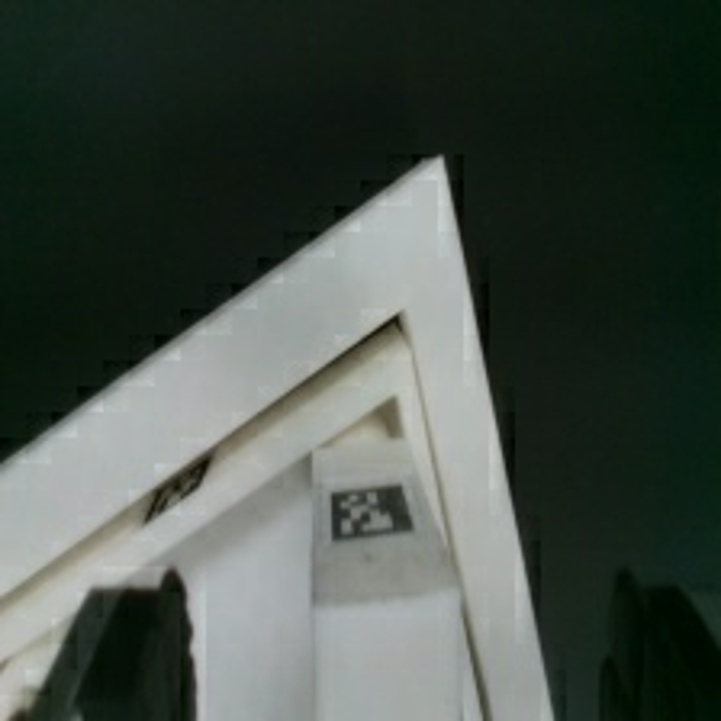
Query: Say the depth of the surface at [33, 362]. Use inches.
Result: 7.0 inches
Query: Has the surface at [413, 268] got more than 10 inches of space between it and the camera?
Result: no
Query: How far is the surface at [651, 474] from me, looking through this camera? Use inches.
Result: 8.1 inches
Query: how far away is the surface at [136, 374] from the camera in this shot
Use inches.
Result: 6.2 inches
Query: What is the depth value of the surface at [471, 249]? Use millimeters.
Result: 189 millimeters
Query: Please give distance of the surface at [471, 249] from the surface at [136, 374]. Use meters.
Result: 0.117 meters
